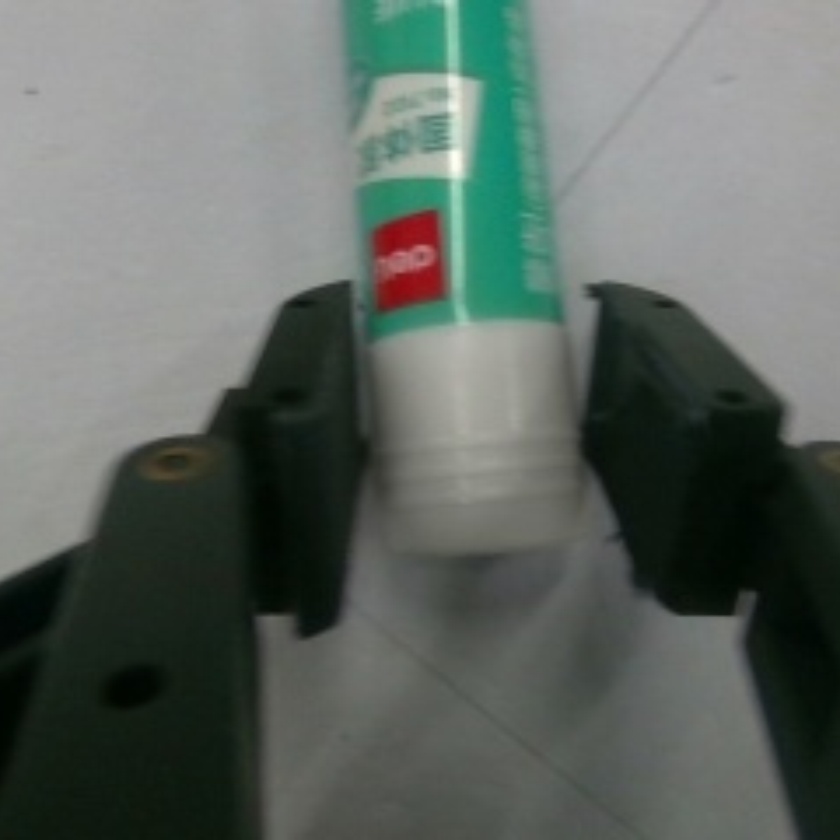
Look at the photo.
Measured side to side, is the white cap larger than 1 cm?
A: No B: Yes
Answer: B
Measure the tube at (x=453, y=173) to the white cap at (x=477, y=449), straight line.
A: 1.6 cm B: 3.2 cm
Answer: B
